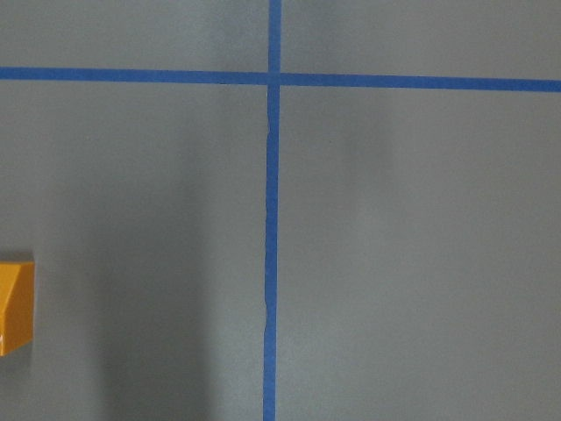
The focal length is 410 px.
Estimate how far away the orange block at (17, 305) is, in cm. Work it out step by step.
Physical span ≈ 7.4 cm
Edge pixels: (17, 253), (17, 349)
Apparent span = 349 − 253 = 96 px
Depth = focal length × physical span / apparent span = 410 × 7.4 / 96 = 31.6 cm
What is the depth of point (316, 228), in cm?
33.2
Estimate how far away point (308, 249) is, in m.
0.33
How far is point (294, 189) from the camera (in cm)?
33.1
